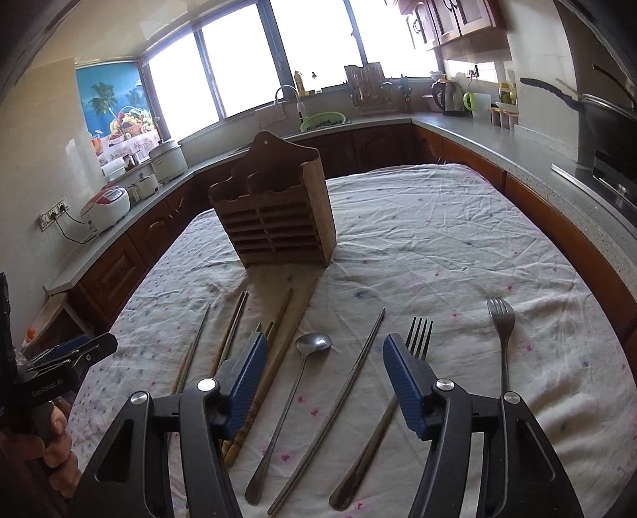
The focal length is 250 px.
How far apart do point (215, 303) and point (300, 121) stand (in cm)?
176.6

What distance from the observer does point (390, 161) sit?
50.85 inches

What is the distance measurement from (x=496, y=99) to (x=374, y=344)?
1406 millimetres

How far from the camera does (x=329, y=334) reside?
0.798 ft

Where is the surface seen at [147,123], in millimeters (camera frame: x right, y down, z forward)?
(-1701, -1446, 1559)

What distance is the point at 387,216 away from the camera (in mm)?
397

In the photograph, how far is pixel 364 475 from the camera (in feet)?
0.431

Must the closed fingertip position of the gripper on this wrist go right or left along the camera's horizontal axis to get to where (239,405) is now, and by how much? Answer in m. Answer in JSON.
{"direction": "left", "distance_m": 0.031}

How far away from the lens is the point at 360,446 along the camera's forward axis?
0.151 meters

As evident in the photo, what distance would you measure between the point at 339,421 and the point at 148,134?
2.652m

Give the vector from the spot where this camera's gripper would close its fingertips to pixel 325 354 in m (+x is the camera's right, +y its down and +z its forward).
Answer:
(0.000, 0.041, 0.096)

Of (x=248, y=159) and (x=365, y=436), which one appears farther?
(x=248, y=159)

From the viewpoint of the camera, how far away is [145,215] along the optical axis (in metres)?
1.014

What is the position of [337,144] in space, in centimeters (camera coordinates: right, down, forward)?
(7.6, -73.9, 126.4)

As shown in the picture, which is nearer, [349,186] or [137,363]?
[137,363]

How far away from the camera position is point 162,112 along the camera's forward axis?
5.503 ft

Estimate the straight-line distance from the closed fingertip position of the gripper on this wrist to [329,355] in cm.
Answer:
10.3

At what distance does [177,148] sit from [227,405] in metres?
1.990

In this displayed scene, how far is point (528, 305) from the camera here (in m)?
0.192

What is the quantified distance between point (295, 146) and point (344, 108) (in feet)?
5.348

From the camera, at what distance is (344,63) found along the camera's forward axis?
143.3 centimetres

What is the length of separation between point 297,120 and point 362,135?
0.710m

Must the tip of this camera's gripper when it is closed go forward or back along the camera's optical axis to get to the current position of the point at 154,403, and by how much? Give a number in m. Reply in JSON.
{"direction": "back", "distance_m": 0.065}

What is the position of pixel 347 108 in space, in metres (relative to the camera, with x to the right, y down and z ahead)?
(0.178, -1.224, 1.514)

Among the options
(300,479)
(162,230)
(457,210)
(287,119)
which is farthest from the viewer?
(287,119)

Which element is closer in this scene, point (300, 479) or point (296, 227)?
point (300, 479)

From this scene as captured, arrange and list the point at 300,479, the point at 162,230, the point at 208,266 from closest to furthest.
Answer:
the point at 300,479
the point at 208,266
the point at 162,230
